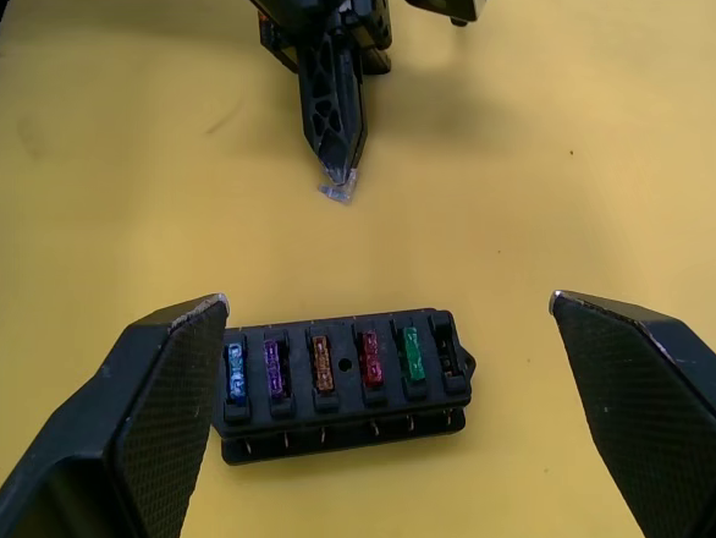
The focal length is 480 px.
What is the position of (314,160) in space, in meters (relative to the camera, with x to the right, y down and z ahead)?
(-0.022, -0.055, 0.241)

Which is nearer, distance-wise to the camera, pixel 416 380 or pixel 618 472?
pixel 618 472

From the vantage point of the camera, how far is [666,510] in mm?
70

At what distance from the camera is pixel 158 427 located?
2.61 inches

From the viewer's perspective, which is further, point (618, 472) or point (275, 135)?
point (275, 135)

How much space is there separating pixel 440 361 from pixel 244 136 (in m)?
0.148

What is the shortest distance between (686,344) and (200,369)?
8.0 centimetres

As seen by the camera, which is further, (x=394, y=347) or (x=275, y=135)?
(x=275, y=135)

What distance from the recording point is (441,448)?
19.1 cm

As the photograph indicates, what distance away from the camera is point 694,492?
0.209ft

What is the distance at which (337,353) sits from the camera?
17.9 cm

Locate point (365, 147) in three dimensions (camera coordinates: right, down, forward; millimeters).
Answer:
(4, -64, 250)

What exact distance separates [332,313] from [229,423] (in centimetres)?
6.8

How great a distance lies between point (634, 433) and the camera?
0.253 ft

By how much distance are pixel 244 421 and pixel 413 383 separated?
0.061 m

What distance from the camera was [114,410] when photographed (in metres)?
0.060

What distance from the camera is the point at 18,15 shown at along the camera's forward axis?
0.835ft

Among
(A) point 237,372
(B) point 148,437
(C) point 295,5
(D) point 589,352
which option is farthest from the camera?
(C) point 295,5

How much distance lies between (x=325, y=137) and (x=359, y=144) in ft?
0.064

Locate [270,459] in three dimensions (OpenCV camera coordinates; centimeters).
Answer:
(-3.2, 7.0, 17.3)

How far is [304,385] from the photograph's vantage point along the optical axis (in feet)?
0.563

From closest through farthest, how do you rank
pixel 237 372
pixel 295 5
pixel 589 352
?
1. pixel 589 352
2. pixel 237 372
3. pixel 295 5
